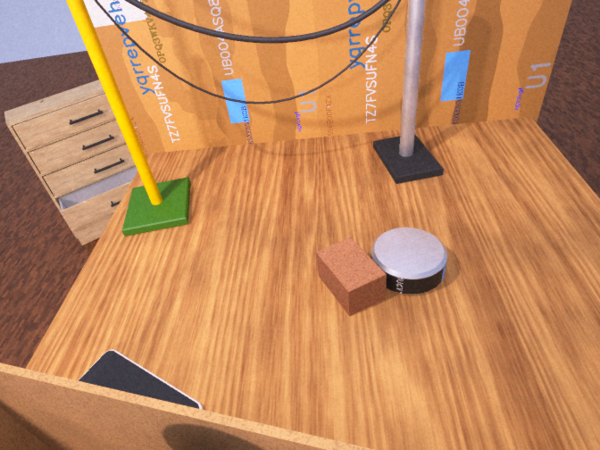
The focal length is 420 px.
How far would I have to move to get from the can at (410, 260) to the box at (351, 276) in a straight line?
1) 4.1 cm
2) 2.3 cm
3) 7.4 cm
3)
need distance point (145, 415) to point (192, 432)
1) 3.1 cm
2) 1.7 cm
1)
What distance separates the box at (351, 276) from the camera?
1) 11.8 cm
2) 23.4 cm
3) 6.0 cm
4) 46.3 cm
4)
